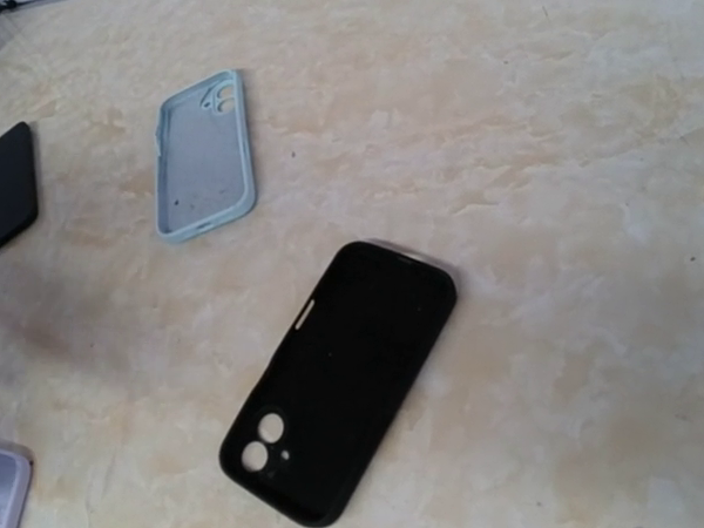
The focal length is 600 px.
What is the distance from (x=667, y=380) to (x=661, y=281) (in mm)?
53

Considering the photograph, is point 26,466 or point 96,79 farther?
point 96,79

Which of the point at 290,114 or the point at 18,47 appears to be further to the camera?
the point at 18,47

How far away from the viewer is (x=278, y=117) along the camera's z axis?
0.438m

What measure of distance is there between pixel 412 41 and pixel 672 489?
0.344 metres

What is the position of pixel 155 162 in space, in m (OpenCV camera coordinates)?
(-0.157, -0.081, 0.461)

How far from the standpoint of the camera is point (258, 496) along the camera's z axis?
0.964 ft

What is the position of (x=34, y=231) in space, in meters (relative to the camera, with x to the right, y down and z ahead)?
(-0.271, -0.028, 0.473)

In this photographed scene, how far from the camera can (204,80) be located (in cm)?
47.6

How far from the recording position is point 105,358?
381mm

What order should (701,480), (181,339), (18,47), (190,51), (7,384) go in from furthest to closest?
(18,47)
(190,51)
(7,384)
(181,339)
(701,480)

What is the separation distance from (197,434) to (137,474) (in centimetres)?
4.6

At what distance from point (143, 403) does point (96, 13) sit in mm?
503

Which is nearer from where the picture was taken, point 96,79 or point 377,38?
point 377,38

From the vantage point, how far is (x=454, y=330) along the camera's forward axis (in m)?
0.313

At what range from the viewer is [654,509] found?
23.9 centimetres

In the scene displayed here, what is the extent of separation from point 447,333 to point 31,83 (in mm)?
562

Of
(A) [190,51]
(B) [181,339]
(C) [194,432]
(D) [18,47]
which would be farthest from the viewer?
(D) [18,47]

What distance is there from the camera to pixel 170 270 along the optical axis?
39.9 cm

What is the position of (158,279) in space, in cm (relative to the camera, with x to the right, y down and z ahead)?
(-13.2, 1.1, 39.8)

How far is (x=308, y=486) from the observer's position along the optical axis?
0.291 meters

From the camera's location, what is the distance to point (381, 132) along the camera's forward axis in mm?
397

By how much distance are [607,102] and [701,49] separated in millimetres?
79
